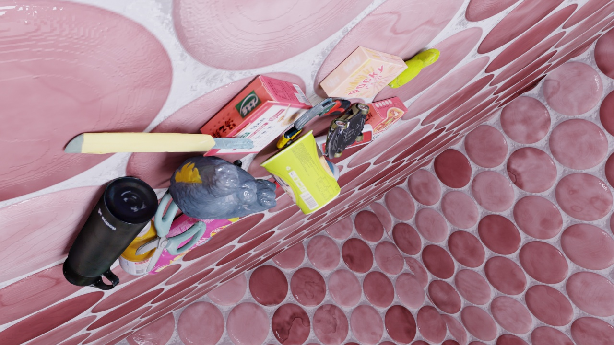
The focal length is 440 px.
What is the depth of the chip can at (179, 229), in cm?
85.6
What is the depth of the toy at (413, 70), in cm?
76.7
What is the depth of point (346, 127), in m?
0.782
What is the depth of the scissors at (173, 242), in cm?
72.0
